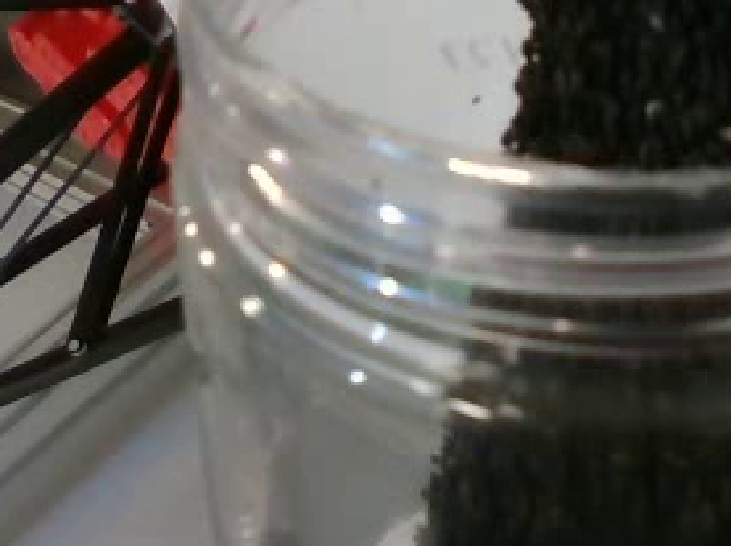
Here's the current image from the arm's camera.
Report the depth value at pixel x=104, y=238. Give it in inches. 30.6
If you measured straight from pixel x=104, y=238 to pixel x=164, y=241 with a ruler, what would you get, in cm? 29.4
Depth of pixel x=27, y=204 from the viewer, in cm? 129.9
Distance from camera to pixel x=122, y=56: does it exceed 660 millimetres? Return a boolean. true
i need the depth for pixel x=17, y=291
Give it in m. 1.173
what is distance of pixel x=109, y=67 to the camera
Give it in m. 0.847
